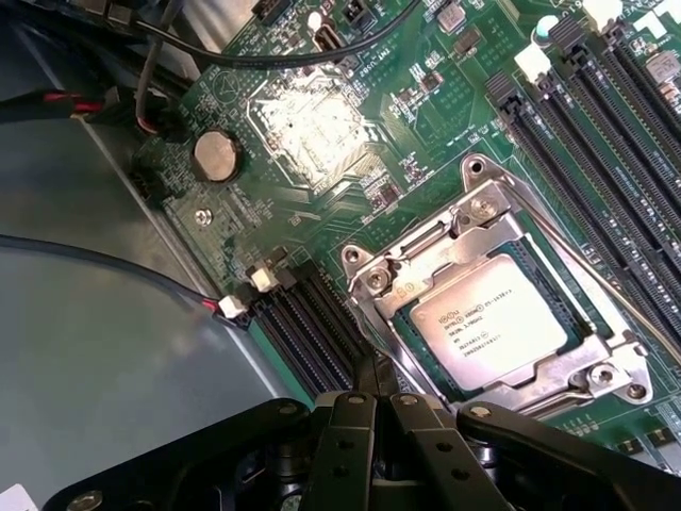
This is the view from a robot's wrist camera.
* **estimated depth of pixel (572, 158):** 13.2 cm
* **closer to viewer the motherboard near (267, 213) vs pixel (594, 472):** pixel (594, 472)
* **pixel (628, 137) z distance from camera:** 12.4 cm
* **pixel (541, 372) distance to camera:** 14.5 cm
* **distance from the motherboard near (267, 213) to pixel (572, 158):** 11.3 cm
